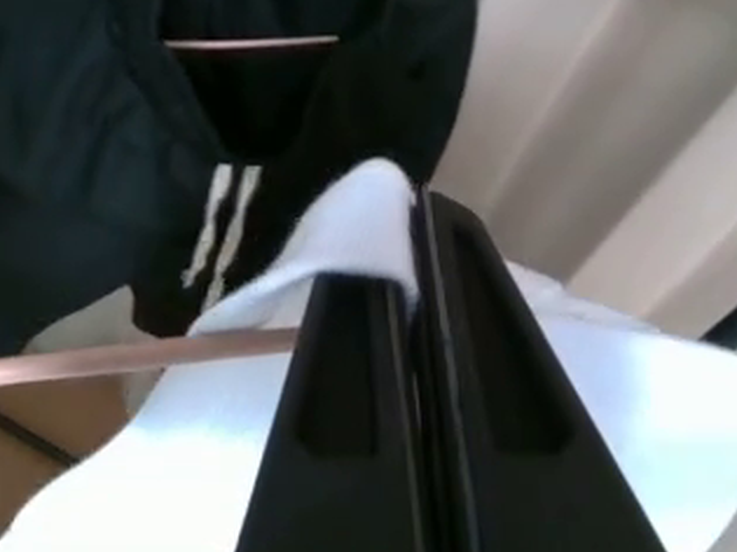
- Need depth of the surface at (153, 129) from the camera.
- 0.465 metres
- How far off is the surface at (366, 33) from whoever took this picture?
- 0.509 metres
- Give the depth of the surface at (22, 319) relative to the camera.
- 0.594 metres
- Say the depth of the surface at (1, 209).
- 0.493 metres
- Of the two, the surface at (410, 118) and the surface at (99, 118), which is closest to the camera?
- The surface at (99, 118)
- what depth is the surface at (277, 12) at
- 0.499 metres
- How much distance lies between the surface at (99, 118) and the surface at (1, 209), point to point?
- 0.103 metres
